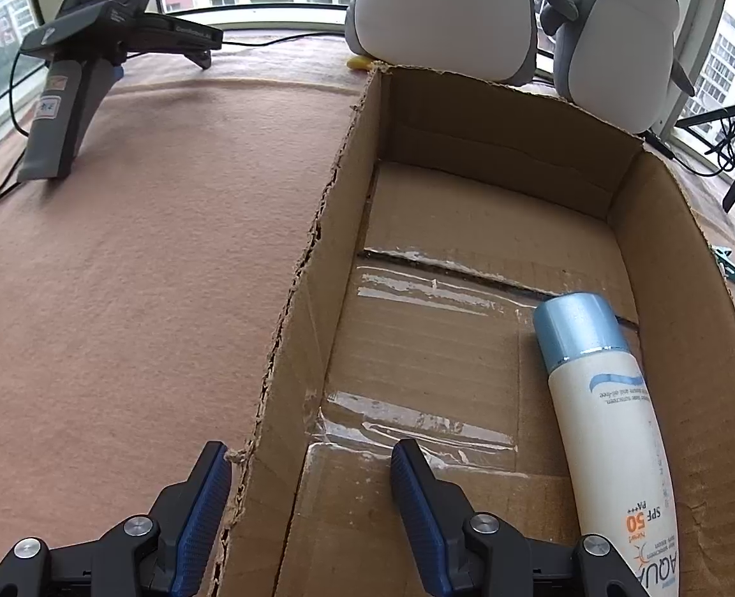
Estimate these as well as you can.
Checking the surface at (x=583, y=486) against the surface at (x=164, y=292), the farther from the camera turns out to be the surface at (x=164, y=292).
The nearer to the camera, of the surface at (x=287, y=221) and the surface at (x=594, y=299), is the surface at (x=594, y=299).
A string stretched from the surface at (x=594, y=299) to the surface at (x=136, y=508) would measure 19.3 cm.
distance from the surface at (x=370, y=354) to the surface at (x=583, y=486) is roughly 9.2 cm
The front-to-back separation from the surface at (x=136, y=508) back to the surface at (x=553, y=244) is 9.0 cm.
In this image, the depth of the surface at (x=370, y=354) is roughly 14.5 cm.
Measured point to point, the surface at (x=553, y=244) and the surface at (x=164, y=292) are 19.4 cm apart.
